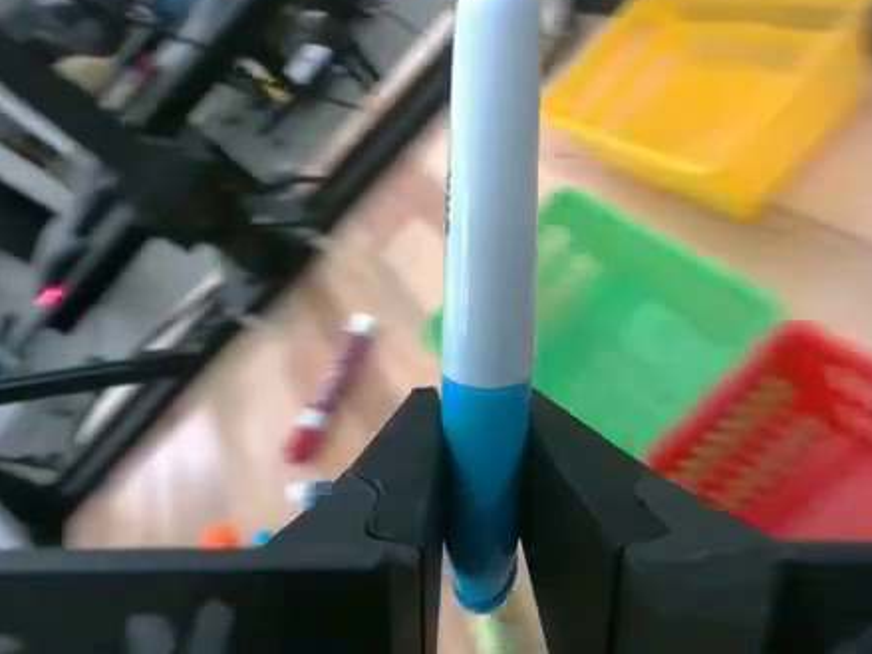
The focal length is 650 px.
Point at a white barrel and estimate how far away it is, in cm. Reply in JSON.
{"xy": [493, 158], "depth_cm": 7.4}
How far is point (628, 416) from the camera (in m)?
0.313
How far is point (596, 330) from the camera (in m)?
0.355
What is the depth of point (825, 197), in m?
0.307
